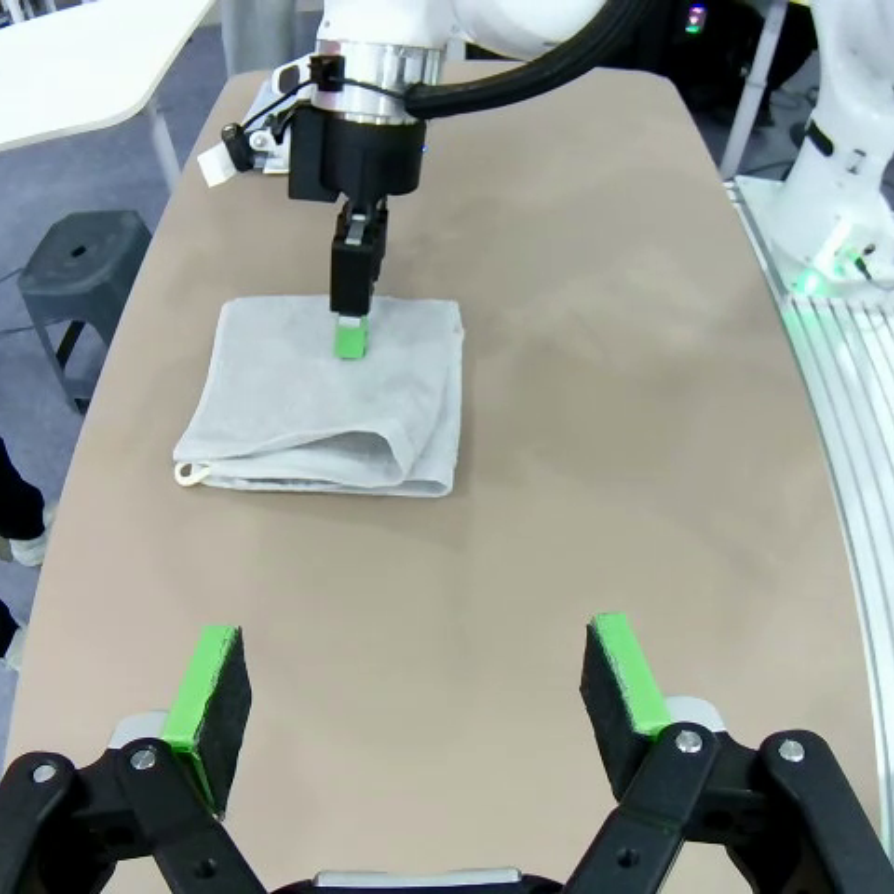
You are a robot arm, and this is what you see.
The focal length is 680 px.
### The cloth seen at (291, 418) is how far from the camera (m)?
0.50 meters.

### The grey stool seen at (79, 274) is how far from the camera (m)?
1.25 meters.

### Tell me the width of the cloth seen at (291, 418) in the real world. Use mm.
200 millimeters

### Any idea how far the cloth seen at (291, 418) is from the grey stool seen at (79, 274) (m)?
Looks like 1.02 meters.

